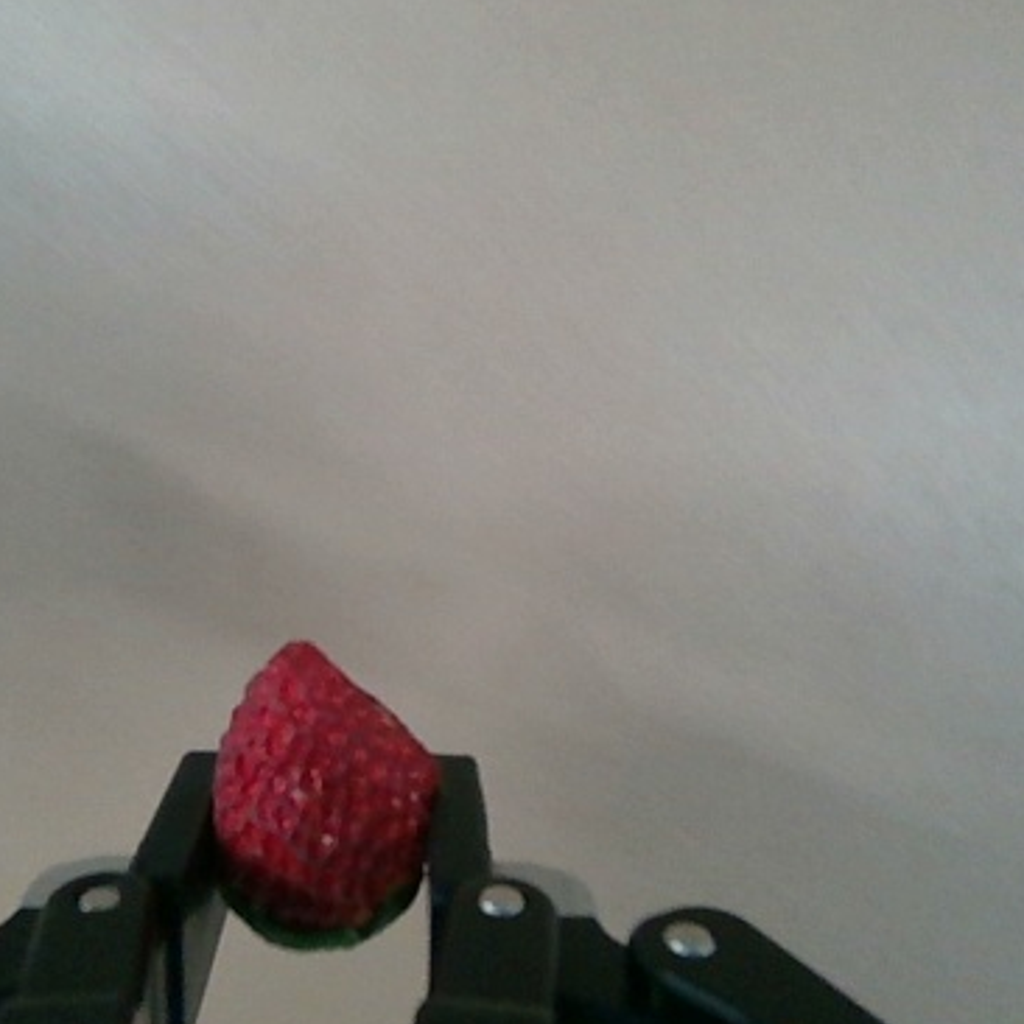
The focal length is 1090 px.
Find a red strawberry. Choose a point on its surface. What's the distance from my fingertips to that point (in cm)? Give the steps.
Where the fingertips would meet: at (326, 858), depth ~ 16.4 cm
Red strawberry: at (320, 784), depth ~ 13.5 cm
Forward = object depth - fingertip depth = 13.5 - 16.4 = -2.9 cm
Right of the fingertips ~ 0.1 cm
Down from the fingertips ~ -2.0 cm
Distance = sqrt(forward**2 + right**2 + down**2) = sqrt((-2.9)**2 + 0.1**2 + (-2.0)**2) = 3.5 cm
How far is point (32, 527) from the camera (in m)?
0.25
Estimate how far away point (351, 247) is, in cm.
23.4
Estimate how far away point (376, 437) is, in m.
0.24
